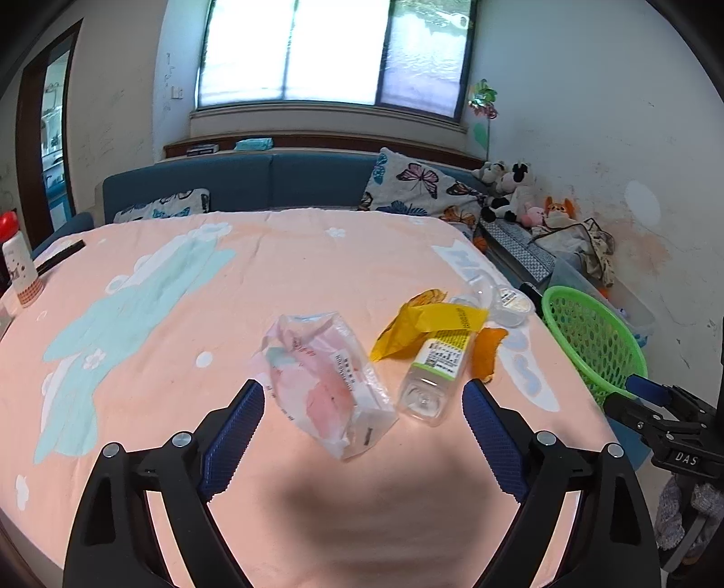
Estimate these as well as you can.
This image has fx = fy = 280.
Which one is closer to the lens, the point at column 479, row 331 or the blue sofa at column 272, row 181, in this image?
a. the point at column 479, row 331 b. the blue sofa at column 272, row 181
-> a
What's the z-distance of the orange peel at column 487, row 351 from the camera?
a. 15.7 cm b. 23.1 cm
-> b
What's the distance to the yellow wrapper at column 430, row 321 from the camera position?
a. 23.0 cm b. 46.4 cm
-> a
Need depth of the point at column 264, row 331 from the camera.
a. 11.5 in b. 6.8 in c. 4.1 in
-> a
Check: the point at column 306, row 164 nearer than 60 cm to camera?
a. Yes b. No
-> b
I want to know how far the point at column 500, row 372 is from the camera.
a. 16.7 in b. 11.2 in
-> b
